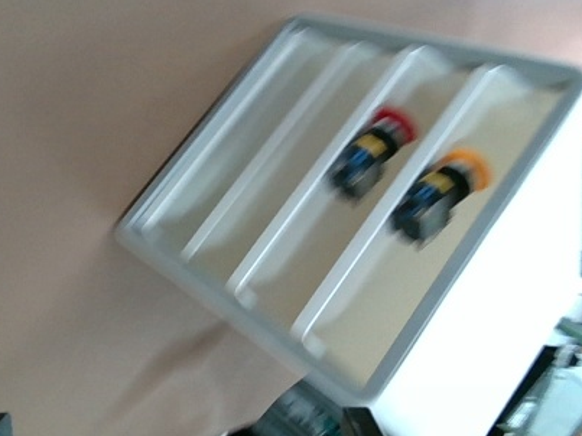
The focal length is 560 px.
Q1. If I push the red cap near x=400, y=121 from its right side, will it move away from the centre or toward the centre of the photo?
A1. toward the centre

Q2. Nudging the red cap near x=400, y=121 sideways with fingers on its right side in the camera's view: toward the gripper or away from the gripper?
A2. toward the gripper

